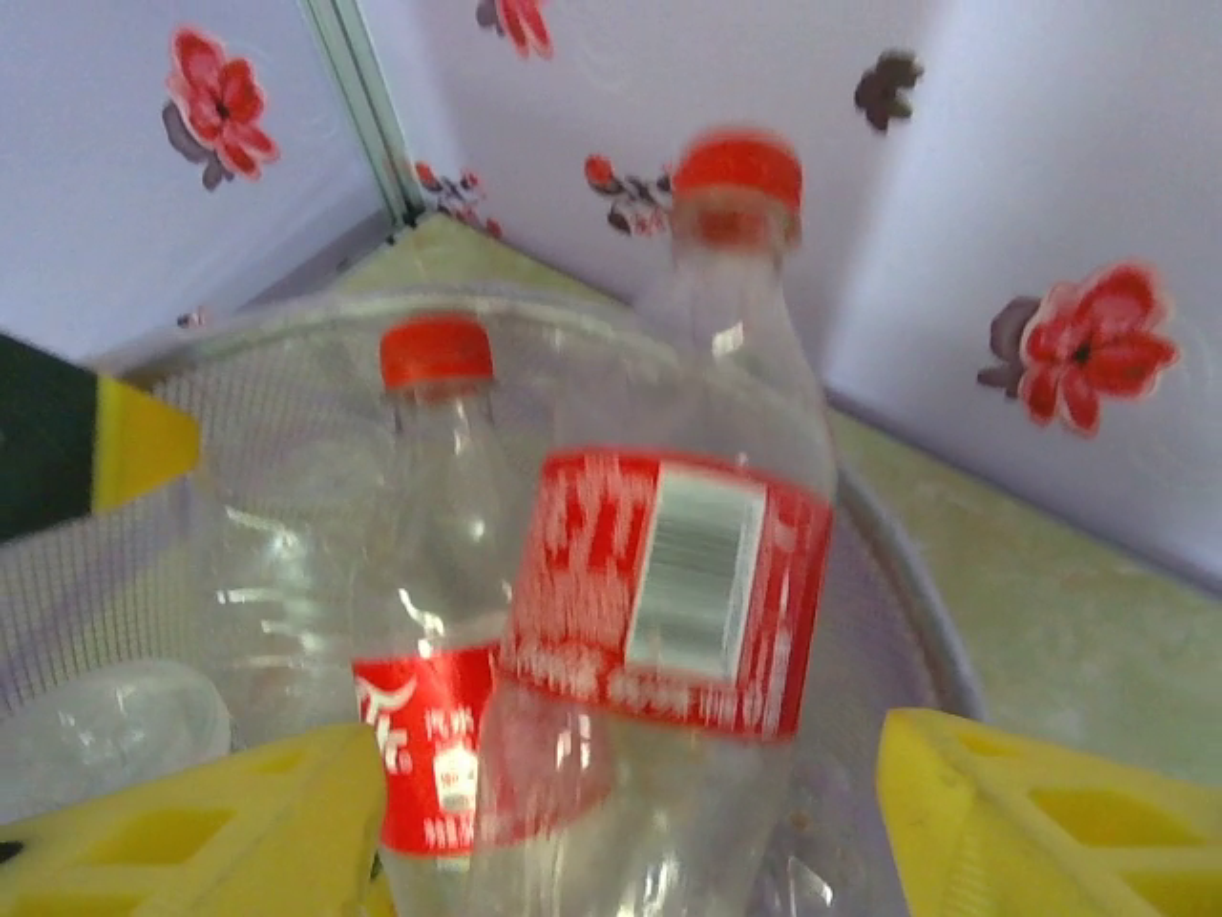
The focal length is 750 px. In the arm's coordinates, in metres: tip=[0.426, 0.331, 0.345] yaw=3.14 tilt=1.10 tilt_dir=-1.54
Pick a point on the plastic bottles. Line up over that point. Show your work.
Plastic bottles: pixel (650, 574)
Going straight down, the gripper lands at: (651, 827)
Gap right in the image: about 0.003 m
Gap up in the image: about 0.034 m
Image right, in the arm's axes = (cos(yaw), sin(yaw)) = (cos(3.14), sin(3.14)) = (-1.000, 0.002)
Image up, in the arm's axes = (-sin(yaw), cos(yaw)) = (-0.002, -1.000)
Move = gap right * image right + gap up * image up = 0.003 * (-1.000, 0.002) + 0.034 * (-0.002, -1.000) = (-0.003, -0.034) m
Target = tip + move = (0.426, 0.331) + (-0.003, -0.034) = (0.423, 0.297) m
Length of the move = sqrt((-0.003)^2 + (-0.034)^2) = 0.034 m
Lined up to begin with (within 0.02 m)? 0.034 >= 0.02, so no
